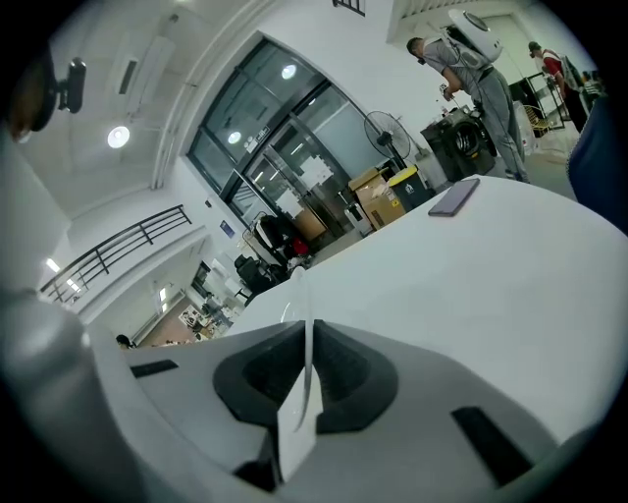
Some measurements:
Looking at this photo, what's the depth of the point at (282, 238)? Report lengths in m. 2.883 meters
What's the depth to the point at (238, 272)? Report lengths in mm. 2706 millimeters
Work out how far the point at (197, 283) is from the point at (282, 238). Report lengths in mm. 4980 millimeters
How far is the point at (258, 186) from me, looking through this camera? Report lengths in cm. 306.0 centimeters
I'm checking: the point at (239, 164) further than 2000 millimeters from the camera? yes
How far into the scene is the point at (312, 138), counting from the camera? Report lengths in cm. 231.8 centimeters
